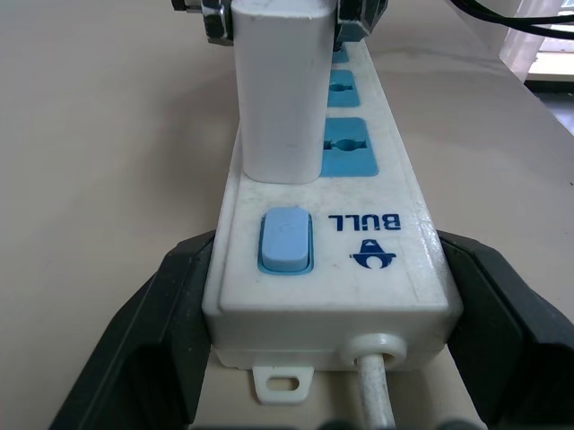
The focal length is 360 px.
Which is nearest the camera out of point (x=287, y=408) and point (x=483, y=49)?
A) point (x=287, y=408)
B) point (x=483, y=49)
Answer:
A
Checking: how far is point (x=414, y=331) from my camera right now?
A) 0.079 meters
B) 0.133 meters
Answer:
A
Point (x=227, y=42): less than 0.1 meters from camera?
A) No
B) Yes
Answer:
B
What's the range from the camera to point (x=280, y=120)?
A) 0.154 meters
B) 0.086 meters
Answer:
B
